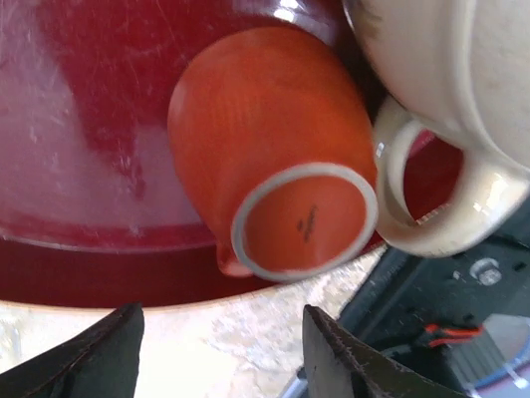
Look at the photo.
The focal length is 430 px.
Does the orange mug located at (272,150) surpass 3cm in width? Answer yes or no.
yes
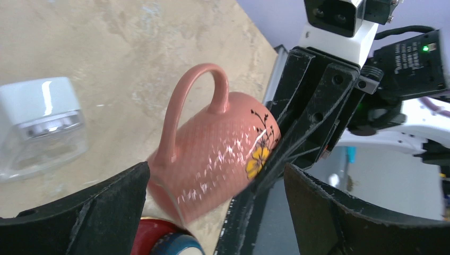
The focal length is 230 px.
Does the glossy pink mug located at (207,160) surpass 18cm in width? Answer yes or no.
no
